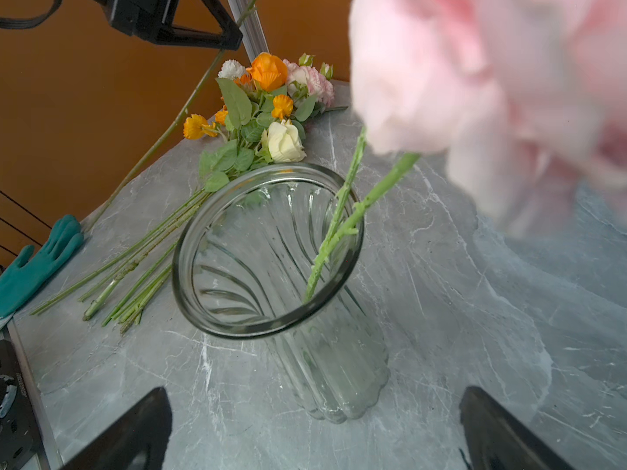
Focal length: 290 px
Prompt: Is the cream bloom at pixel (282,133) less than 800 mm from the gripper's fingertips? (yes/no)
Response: Yes

